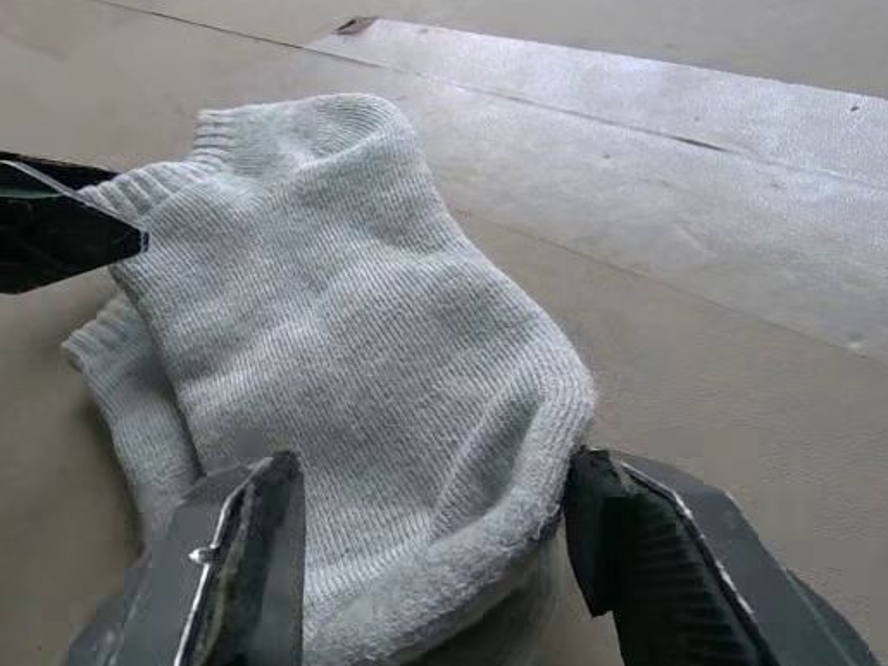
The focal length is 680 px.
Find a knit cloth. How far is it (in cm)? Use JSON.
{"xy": [331, 325], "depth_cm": 13.6}
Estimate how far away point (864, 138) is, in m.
0.135
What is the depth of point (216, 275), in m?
0.154
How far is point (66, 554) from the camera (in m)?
0.165
